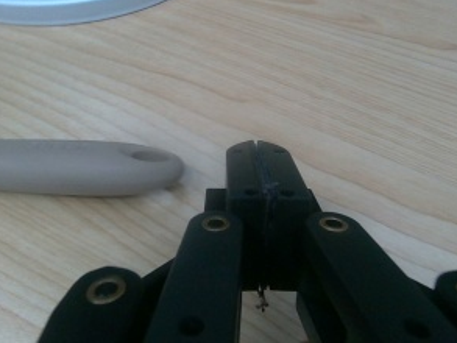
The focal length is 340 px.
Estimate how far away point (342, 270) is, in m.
0.06
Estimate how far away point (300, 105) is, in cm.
15.9
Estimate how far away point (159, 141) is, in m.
0.14
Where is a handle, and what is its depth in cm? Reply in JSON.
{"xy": [80, 167], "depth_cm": 11.8}
